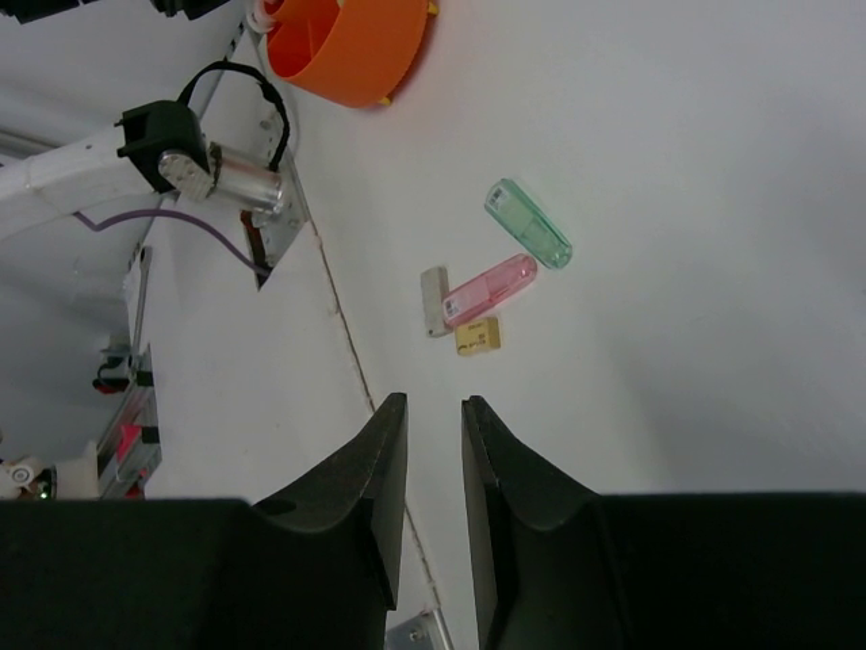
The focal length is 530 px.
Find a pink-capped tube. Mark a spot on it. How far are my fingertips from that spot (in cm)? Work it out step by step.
Where the fingertips would meet: pixel (432, 409), depth ≈ 14.9 cm
Pink-capped tube: pixel (476, 297), depth ≈ 39.2 cm
Ahead = object depth − fingertip depth = 39.2 − 14.9 = 24.3 cm
Right of the fingertips ≈ 2.8 cm
Down from the fingertips ≈ -4.7 cm
Straight-line distance = √(ahead² + right² + down²) = √(24.3² + 2.8² + (-4.7)²) = 24.9 cm
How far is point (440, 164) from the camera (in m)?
0.453
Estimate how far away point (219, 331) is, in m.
0.739
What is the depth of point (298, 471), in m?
0.557
